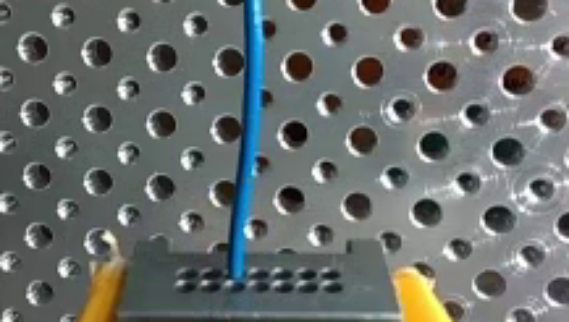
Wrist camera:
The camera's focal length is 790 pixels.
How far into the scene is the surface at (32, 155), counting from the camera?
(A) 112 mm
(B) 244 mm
B
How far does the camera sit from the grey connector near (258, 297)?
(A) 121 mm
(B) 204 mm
A
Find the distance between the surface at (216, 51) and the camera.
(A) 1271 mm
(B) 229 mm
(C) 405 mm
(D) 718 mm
B
